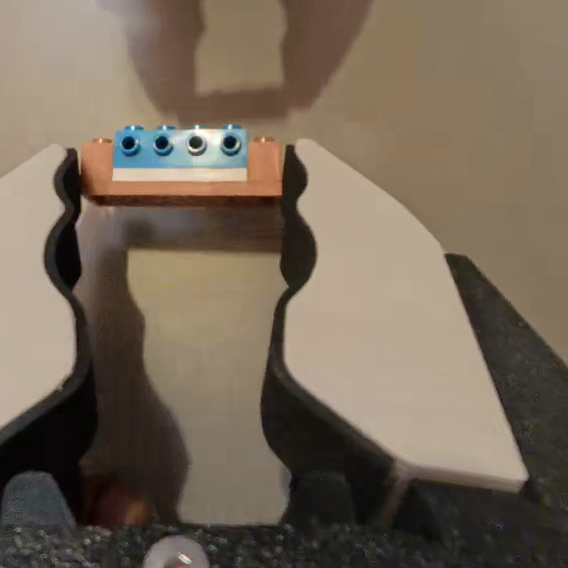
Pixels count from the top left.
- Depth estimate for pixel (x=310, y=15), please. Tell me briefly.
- The scene depth at pixel (x=310, y=15) is 171 millimeters.
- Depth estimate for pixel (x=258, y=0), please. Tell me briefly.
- The scene depth at pixel (x=258, y=0) is 170 millimeters.
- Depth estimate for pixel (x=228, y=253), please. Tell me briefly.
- The scene depth at pixel (x=228, y=253) is 158 millimeters.
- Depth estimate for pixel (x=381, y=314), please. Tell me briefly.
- The scene depth at pixel (x=381, y=314) is 86 millimeters.
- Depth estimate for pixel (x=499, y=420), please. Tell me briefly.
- The scene depth at pixel (x=499, y=420) is 76 millimeters.
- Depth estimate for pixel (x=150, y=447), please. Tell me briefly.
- The scene depth at pixel (x=150, y=447) is 148 millimeters.
